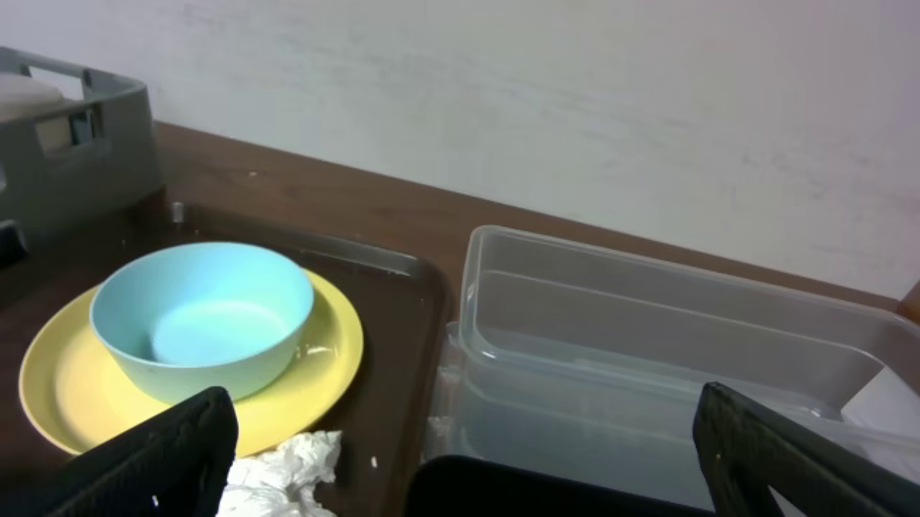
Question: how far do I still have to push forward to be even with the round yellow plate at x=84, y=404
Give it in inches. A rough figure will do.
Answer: Looks like 5 inches.

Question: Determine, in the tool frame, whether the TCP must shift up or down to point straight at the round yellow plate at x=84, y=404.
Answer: Go down.

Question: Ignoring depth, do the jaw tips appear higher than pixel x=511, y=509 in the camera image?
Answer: Yes.

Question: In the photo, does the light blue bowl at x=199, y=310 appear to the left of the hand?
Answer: Yes.

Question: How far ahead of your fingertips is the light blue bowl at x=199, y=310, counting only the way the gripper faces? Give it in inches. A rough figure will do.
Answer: I'd say 8 inches.

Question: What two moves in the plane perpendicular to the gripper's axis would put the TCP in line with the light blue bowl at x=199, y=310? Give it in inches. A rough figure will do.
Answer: Shift 7 inches left and 4 inches down.

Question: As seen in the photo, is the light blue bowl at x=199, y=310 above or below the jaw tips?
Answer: The light blue bowl at x=199, y=310 appears above the jaw tips in the photo.

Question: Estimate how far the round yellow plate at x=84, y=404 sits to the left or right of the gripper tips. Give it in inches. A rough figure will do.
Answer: My estimate is 8 inches left.

